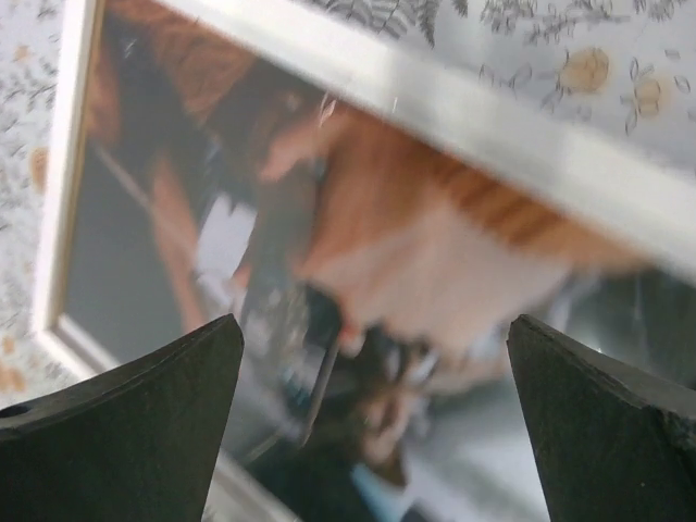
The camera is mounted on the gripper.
Q: Tell me the distance between pixel (387, 493) and pixel (523, 175). Measure in m. Format: JSON
A: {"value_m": 0.206}
Q: How far away does pixel (364, 338) sit from the point where this was shot? Measure in m. Format: JSON
A: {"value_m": 0.272}
Q: Is pixel (437, 47) at less than 0.4 metres from the camera? Format: JSON
A: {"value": true}
Q: Length of the straight line joining pixel (170, 431) and pixel (364, 338)? Measure in m. Format: JSON
A: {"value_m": 0.178}
Q: Camera distance of pixel (170, 431)? Measure in m. Format: JSON
A: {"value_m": 0.101}
Q: Give the depth of pixel (290, 49) relative to the camera. Measure in m. Format: JSON
A: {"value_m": 0.260}
Q: quick q: pixel (650, 203) farther from cam than pixel (387, 493)? Format: JSON
A: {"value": false}
